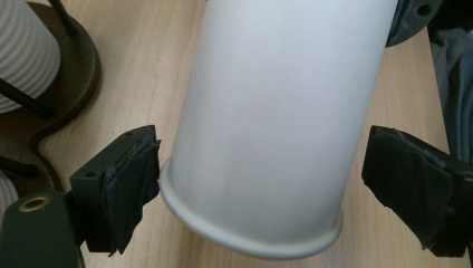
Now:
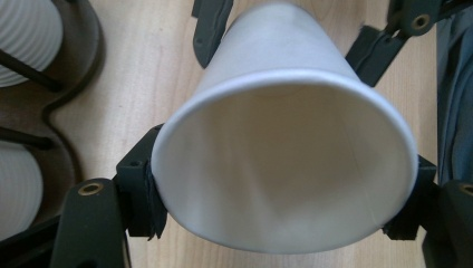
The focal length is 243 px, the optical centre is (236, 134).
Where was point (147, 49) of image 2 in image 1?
[143, 78]
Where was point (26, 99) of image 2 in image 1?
[16, 127]
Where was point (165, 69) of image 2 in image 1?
[160, 97]
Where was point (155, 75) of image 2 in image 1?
[150, 102]
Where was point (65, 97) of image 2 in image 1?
[56, 124]
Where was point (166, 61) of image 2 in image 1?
[161, 89]
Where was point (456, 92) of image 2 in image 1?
[463, 113]
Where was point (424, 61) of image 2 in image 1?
[424, 85]
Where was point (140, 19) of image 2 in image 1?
[137, 51]
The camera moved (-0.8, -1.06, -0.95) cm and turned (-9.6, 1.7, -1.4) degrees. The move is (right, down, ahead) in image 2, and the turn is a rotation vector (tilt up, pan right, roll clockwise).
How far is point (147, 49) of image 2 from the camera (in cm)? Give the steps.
Match in image 1: (143, 78)
Lens distortion: small
With the camera's turn undone = (143, 78) rotated by (9.6, -1.7, 1.4) degrees = (131, 29)
Disparity in y = 29 − 49 = -20 px
Pixels from centre = 29 − 134 = -105 px
Depth = (focal length × move down − pixels from centre × move ahead) / disparity = (243 × (-1.06) − (-105) × (-0.95)) / (-20) = (-257.58 − 99.75) / (-20) = -357.33 / (-20) = 17.9 cm
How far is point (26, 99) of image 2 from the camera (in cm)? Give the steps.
Match in image 1: (16, 127)
Lens distortion: small
With the camera's turn undone = (16, 127) rotated by (9.6, -1.7, 1.4) degrees = (-2, 79)
Disparity in x = -2 − 26 = -28 px
Pixels from centre = -2 − 236 = -238 px
Depth = (focal length × move right − pixels from centre × move ahead) / disparity = (243 × (-0.8) − (-238) × (-0.95)) / (-28) = (-194.4 − 226.1) / (-28) = -420.5 / (-28) = 15.0 cm
